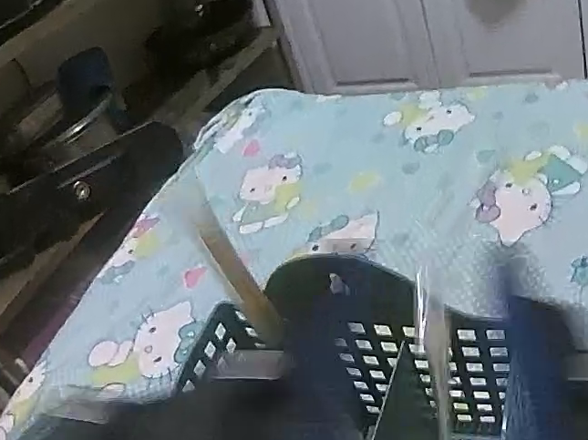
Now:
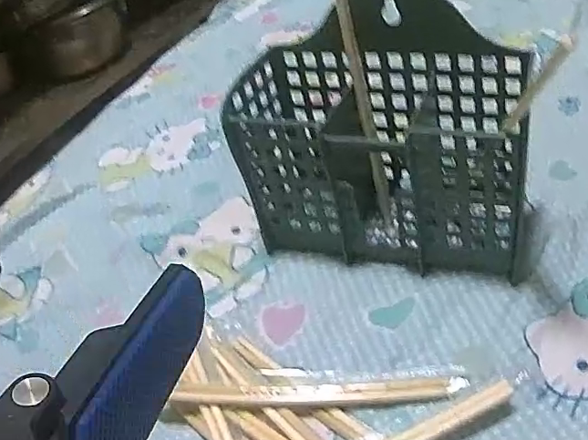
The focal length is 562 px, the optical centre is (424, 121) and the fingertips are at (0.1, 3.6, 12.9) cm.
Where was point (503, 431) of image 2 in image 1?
out of view
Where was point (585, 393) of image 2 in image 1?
out of view
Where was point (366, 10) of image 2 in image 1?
[311, 285]
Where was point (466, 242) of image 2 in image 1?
out of view
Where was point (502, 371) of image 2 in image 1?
out of view
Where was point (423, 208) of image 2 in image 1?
out of view
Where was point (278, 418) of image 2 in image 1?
out of view
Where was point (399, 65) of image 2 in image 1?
[363, 332]
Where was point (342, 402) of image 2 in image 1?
out of view
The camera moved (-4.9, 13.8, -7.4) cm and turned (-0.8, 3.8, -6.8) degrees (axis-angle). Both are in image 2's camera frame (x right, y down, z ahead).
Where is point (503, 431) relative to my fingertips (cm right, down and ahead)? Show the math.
In image 1: out of view, so can't triangulate
Depth by eye ≈ 24.5 cm
Right of the camera ≈ 3.9 cm
Down from the camera ≈ 15.4 cm
Offset = (right, down, depth) − fingertips = (3.9, 15.4, 24.5) − (0.1, 3.6, 12.9) = (3.8, 11.8, 11.6) cm
Would the fingertips close on that exact spot? no
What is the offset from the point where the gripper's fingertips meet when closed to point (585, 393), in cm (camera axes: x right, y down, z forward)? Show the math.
In image 1: out of view, so can't triangulate
Depth by eye ≈ 25.8 cm
Right of the camera ≈ 8.4 cm
Down from the camera ≈ 14.1 cm
Offset = (right, down, depth) − fingertips = (8.4, 14.1, 25.8) − (0.1, 3.6, 12.9) = (8.3, 10.5, 12.9) cm
Would the fingertips close on that exact spot? no
